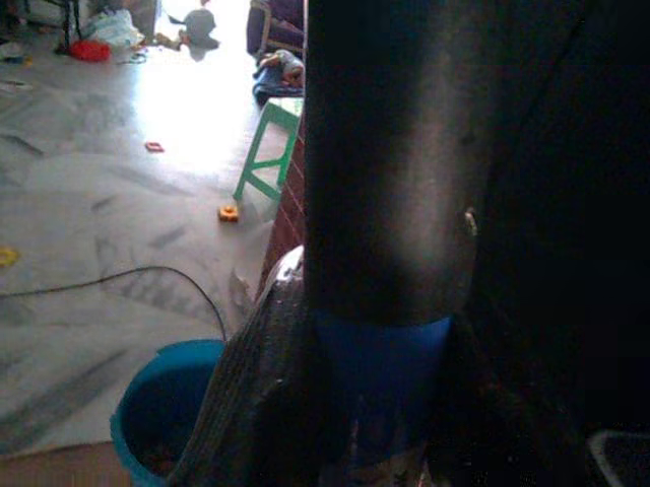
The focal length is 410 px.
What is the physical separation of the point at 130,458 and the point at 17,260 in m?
0.814

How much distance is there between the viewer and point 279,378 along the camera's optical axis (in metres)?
0.057

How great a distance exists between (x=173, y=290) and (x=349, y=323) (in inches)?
48.39

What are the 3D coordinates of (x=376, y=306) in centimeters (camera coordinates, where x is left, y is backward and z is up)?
(-0.7, -6.0, -1.0)

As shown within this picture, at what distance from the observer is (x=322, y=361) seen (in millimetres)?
64

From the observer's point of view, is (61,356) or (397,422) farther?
(61,356)

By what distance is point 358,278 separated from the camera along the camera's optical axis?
59mm

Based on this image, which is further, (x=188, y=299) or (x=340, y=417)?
(x=188, y=299)

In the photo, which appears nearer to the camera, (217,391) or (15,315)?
(217,391)

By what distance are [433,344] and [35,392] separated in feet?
3.523

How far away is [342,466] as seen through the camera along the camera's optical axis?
0.067 metres

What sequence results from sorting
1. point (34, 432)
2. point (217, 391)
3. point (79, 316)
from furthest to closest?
1. point (79, 316)
2. point (34, 432)
3. point (217, 391)

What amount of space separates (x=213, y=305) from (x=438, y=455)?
1.191m

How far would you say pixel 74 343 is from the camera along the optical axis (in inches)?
38.49

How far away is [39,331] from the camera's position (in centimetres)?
98.0

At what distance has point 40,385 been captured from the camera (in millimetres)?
887

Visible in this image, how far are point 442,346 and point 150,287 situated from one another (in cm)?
124.0

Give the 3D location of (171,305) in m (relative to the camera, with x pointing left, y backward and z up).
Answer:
(0.429, -1.152, -0.188)

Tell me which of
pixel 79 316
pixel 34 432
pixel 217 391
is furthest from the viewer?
pixel 79 316

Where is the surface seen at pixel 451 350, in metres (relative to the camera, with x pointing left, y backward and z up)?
(-0.019, -0.062, -0.017)

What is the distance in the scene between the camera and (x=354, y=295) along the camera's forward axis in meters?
0.061

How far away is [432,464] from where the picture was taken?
0.065 meters
